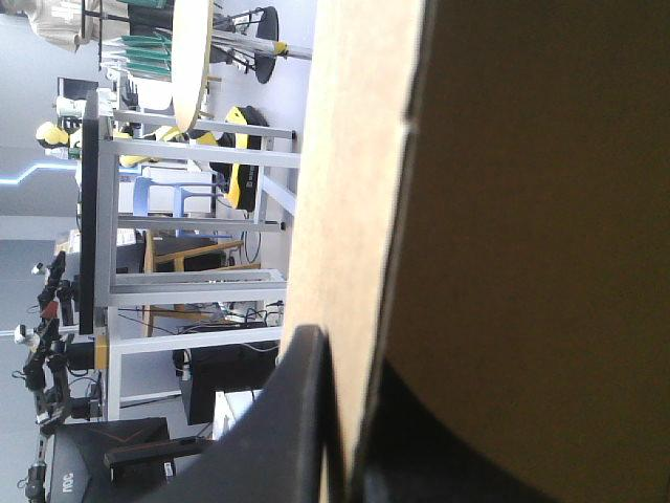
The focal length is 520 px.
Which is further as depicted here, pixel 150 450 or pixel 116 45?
pixel 116 45

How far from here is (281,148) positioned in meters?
3.168

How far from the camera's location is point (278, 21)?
3.258 m

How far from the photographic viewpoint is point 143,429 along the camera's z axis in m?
2.012

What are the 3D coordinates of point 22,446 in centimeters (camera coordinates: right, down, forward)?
(-179.7, 129.1, 304.9)

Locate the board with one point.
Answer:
(503, 210)

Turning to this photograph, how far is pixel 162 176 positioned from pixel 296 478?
433.9 centimetres

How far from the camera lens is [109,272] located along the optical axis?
1905 mm

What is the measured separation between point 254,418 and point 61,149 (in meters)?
3.291

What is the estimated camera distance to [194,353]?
2.502 metres

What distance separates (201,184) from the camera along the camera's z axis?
161.88 inches

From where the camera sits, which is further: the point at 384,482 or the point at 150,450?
the point at 150,450

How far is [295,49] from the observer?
2453 mm

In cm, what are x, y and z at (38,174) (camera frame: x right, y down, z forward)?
(-271.1, -47.7, 484.9)

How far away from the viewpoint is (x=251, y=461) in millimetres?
67

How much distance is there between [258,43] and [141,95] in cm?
155.5

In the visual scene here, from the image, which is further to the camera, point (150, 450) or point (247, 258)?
point (247, 258)

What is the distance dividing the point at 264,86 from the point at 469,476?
361.0 centimetres
